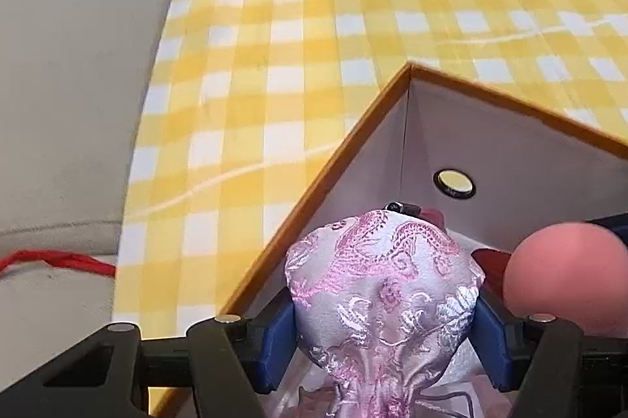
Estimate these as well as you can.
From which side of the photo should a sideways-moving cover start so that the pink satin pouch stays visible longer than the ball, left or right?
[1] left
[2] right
[2] right
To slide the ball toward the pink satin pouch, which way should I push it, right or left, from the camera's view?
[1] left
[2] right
[1] left
